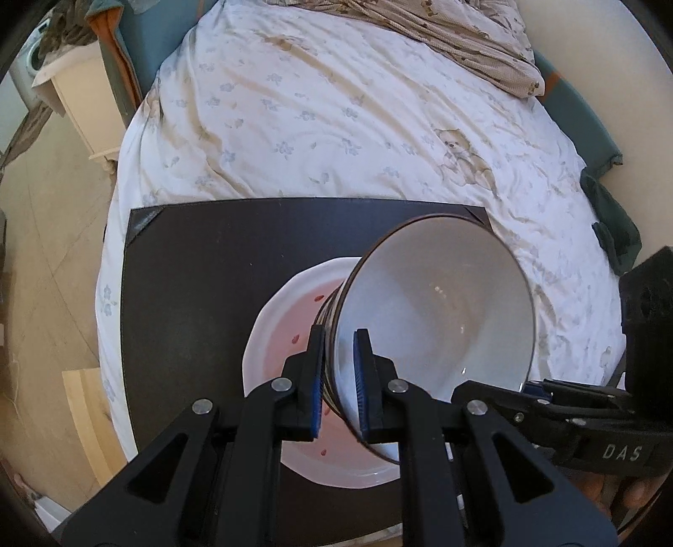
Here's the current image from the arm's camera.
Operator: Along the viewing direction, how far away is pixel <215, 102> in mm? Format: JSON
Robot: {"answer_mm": 292}
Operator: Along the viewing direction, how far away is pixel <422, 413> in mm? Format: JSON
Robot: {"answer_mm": 64}
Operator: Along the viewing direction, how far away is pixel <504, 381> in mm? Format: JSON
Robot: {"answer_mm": 119}
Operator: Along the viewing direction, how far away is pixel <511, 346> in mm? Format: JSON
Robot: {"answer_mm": 117}
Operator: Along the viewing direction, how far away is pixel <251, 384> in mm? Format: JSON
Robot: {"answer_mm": 166}
